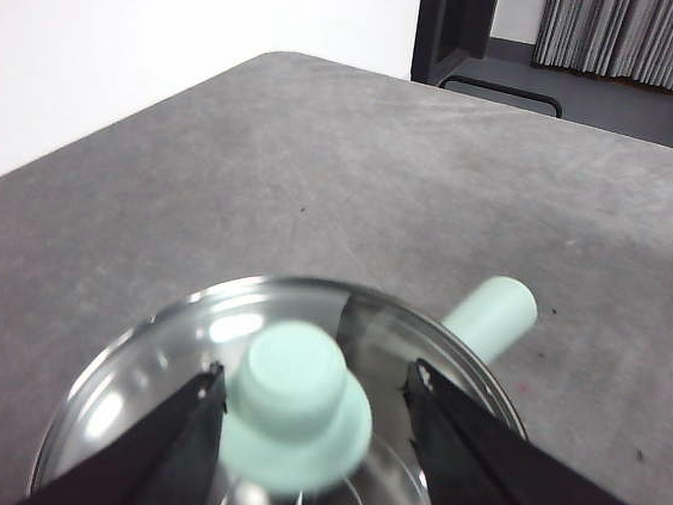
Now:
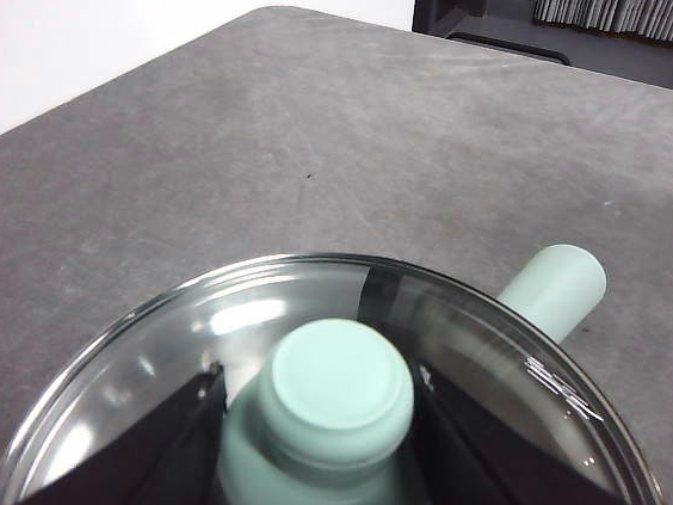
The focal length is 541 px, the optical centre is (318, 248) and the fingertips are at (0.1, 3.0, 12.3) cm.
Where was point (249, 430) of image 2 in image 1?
[237, 409]
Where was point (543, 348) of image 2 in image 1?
[466, 358]
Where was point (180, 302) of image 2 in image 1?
[185, 314]
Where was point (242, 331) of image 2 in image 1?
[235, 340]
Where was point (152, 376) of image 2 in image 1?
[163, 372]
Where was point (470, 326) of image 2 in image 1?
[416, 340]
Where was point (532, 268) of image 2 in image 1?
[474, 296]
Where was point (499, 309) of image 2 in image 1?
[435, 327]
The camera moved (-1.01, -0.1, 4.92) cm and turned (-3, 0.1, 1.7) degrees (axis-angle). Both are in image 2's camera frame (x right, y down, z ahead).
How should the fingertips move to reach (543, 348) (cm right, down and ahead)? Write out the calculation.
Same point in image 1: (466, 358)
Lens distortion: small
Without the rotation = (466, 358) rotated by (3, -0.1, -1.7) degrees = (466, 324)
Parallax in x = 466 - 543 = -77 px
Pixels from centre = 466 - 318 = 148 px
Depth = (focal length * move right - pixels from centre * move ahead) / parallax = (541 * (-1.01) - 148 * 4.92) / (-77) = (-546.41 - 728.16) / (-77) = -1274.57 / (-77) = 16.6 cm
Right of the camera = (x - centre x) * depth / focal length = (543 - 318) * 16.6 / 541 = 6.9 cm
Down from the camera = (y - centre y) * depth / focal length = (348 - 248) * 16.6 / 541 = 3.1 cm
From the fingertips = (right, down, depth) - fingertips = (6.9, 3.1, 16.6) - (0.1, 3.0, 12.3) = (6.8, 0.1, 4.3) cm
Between the fingers? no
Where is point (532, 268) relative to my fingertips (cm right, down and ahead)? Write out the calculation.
Same point in image 1: (474, 296)
Lens distortion: small
Without the rotation = (474, 296) rotated by (3, -0.1, -1.7) degrees = (473, 263)
Parallax in x = 473 - 532 = -59 px
Pixels from centre = 473 - 318 = 155 px
Depth = (focal length * move right - pixels from centre * move ahead) / parallax = (541 * (-1.01) - 155 * 4.92) / (-59) = (-546.41 - 762.6) / (-59) = -1309.01 / (-59) = 22.2 cm
Right of the camera = (x - centre x) * depth / focal length = (532 - 318) * 22.2 / 541 = 8.8 cm
Down from the camera = (y - centre y) * depth / focal length = (268 - 248) * 22.2 / 541 = 0.8 cm
From the fingertips = (right, down, depth) - fingertips = (8.8, 0.8, 22.2) - (0.1, 3.0, 12.3) = (8.7, -2.2, 9.9) cm
Between the fingers? no
